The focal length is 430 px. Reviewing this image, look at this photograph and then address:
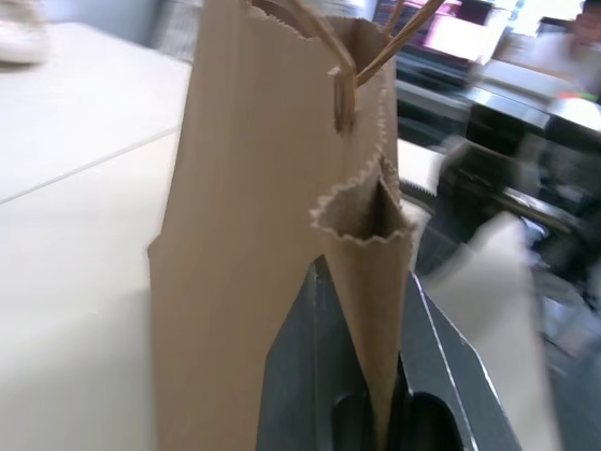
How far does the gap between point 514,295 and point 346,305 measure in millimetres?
347

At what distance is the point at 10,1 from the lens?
1.865 ft

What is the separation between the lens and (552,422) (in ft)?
0.880

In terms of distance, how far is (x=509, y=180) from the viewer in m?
0.243

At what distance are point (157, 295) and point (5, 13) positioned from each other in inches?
21.87

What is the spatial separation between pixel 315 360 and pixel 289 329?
1.0 cm

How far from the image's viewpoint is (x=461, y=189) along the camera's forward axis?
25.6 centimetres

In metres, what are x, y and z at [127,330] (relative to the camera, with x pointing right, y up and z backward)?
(-0.099, -0.060, -0.242)

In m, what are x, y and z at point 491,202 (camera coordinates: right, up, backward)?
(0.114, 0.013, -0.253)

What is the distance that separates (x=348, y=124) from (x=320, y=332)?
0.127 ft

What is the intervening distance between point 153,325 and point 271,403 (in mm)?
197

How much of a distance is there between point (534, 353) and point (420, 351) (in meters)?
0.291

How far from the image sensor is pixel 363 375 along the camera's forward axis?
0.198 ft

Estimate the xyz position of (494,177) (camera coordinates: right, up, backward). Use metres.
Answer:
(0.111, 0.028, -0.245)

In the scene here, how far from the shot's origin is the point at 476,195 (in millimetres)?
254

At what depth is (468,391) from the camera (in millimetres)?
59

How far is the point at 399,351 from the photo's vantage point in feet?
0.207

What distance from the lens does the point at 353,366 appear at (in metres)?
0.061
